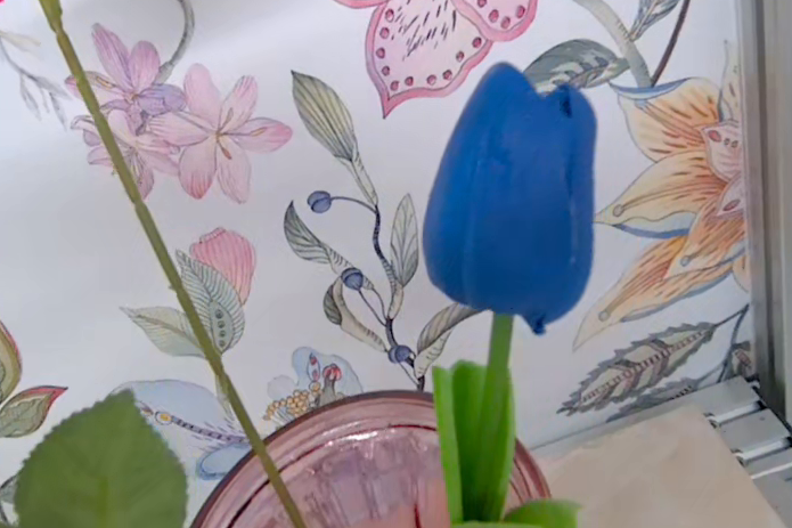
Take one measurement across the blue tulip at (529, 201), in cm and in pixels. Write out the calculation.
Physical size ≈ 3.0 cm
Opposite edges: (438, 171), (593, 223)
Size in pixels = √((593 - 438)² + (223 - 171)²) = 163 px
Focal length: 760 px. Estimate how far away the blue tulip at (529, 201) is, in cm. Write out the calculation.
Distance from the camera = focal length · physical size / size in pixels = 760 · 3.0 / 163 = 14.0 cm
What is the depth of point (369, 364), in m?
0.45
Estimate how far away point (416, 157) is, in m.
0.39
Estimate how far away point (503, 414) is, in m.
0.17
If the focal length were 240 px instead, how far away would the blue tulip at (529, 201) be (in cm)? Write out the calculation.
Distance from the camera = focal length · physical size / size in pixels = 240 · 3.0 / 163 = 4.4 cm
